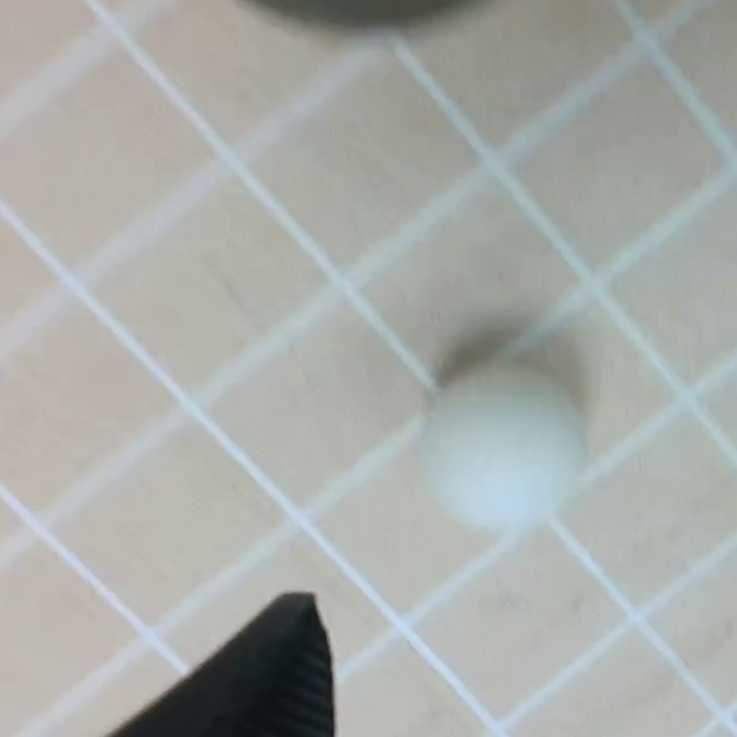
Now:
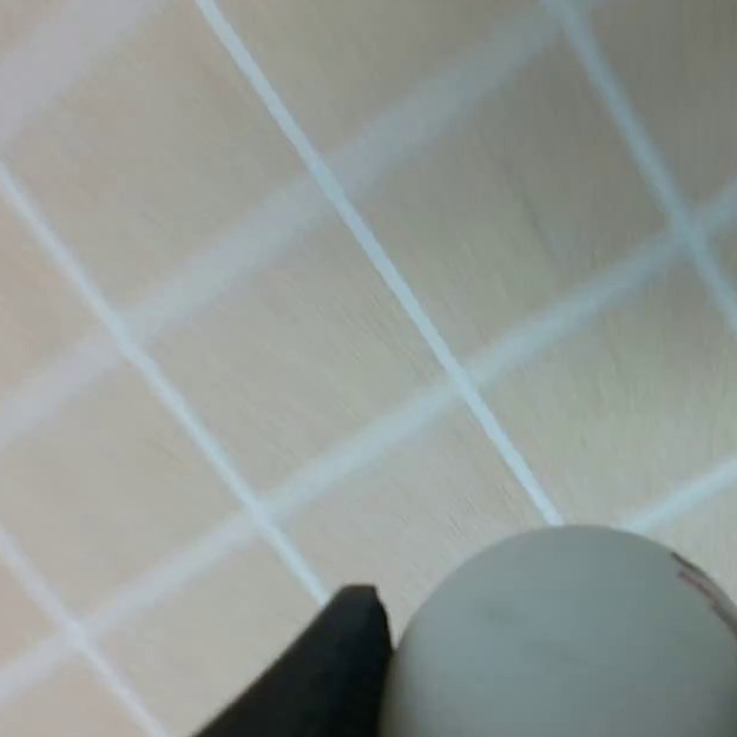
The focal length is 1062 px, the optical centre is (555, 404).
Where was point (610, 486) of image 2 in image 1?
[305, 465]
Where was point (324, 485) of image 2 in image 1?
[84, 498]
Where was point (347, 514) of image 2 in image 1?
[106, 519]
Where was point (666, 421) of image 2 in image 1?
[337, 410]
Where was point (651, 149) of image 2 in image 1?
[285, 218]
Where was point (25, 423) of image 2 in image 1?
out of view
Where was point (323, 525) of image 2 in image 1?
[88, 530]
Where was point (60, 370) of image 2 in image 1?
out of view
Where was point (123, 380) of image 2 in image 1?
out of view
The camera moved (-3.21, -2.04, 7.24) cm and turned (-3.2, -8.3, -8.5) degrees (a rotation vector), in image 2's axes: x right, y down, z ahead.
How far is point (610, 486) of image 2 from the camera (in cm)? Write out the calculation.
Same point in image 1: (305, 465)
Lens distortion: small
With the camera's turn undone = (305, 465) rotated by (3.2, 8.3, 8.5) degrees = (461, 380)
Parallax in x = 461 - 610 = -149 px
Pixels from centre = 461 - 555 = -94 px
Depth = (focal length * move right - pixels from centre * move ahead) / parallax = (1062 * (-3.21) - (-94) * 7.24) / (-149) = (-3409.02 - (-680.56)) / (-149) = -2728.46 / (-149) = 18.3 cm
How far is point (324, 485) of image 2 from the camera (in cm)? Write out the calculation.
Same point in image 1: (84, 498)
Lens distortion: small
With the camera's turn undone = (84, 498) rotated by (3.2, 8.3, 8.5) degrees = (254, 379)
Parallax in y = 379 - 485 = -106 px
Pixels from centre = 379 - 404 = -25 px
Depth = (focal length * move down - pixels from centre * move ahead) / parallax = (1062 * (-2.04) - (-25) * 7.24) / (-106) = (-2166.48 - (-181)) / (-106) = -1985.48 / (-106) = 18.7 cm
